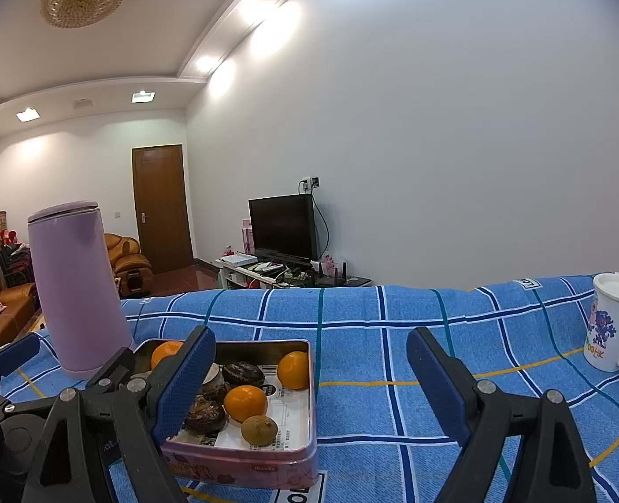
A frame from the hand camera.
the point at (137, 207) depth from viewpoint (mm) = 3622
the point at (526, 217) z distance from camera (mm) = 887
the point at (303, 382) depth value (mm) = 250
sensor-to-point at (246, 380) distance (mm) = 241
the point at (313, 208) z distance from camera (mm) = 1778
